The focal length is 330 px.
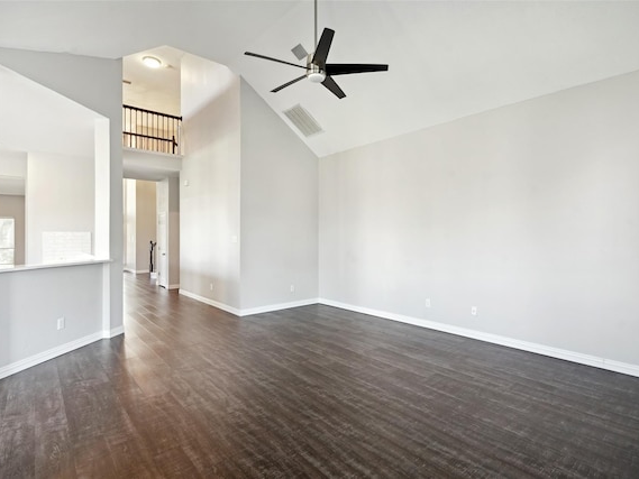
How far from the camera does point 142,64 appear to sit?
7.55 metres

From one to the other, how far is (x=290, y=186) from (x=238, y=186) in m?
1.05

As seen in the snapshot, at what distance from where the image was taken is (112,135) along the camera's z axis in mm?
4446

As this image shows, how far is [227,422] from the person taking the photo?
247cm

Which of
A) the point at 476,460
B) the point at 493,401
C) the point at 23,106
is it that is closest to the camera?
the point at 476,460

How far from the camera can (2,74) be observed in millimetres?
3289

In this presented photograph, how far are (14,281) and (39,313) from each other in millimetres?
469

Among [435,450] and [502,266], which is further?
[502,266]

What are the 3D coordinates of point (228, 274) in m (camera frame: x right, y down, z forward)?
(-1.62, 0.62, 6.00)

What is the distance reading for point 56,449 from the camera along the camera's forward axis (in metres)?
2.15

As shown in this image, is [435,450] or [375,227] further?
[375,227]

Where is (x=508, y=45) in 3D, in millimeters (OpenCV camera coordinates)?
(1975, -2031, 3448)

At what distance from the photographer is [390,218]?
5.51 meters

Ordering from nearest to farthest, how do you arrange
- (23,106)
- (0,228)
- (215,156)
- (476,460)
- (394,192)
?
(476,460) < (23,106) < (394,192) < (215,156) < (0,228)

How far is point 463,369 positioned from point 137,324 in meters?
4.57

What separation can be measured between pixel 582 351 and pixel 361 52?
4349 millimetres

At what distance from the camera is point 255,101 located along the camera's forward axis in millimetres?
5898

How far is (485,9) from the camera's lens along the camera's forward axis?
3235 millimetres

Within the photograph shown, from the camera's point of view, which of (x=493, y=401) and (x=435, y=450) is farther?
(x=493, y=401)

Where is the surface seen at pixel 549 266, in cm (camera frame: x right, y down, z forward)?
(263, 31, 376)

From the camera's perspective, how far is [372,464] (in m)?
2.00

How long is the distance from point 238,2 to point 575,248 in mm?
4692

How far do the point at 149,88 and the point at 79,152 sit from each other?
388 cm
